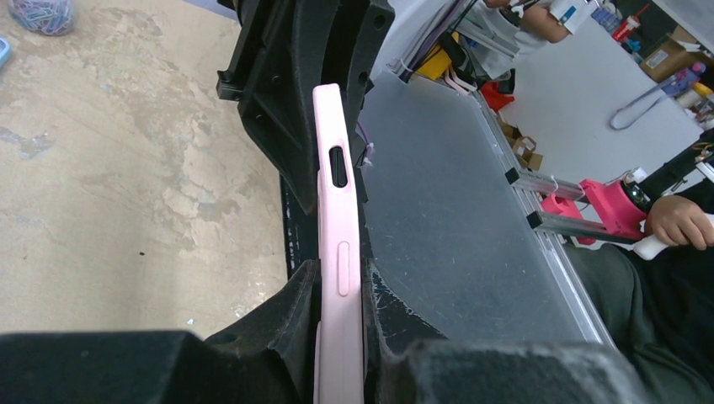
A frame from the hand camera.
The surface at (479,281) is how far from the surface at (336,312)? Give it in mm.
489 mm

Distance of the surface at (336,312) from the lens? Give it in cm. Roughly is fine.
10 cm

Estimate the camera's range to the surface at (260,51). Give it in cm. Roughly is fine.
20 cm

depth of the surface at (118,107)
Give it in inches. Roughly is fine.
16 in

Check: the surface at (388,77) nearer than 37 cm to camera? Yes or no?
No

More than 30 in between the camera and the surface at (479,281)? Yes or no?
No

